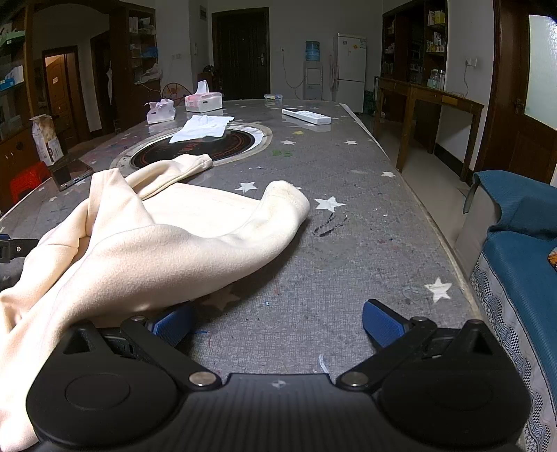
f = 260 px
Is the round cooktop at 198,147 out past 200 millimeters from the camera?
yes
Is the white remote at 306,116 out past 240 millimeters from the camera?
yes
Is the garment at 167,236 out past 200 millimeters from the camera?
no
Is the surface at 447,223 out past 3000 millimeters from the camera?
no
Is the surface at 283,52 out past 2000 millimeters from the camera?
yes
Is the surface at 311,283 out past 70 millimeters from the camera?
yes
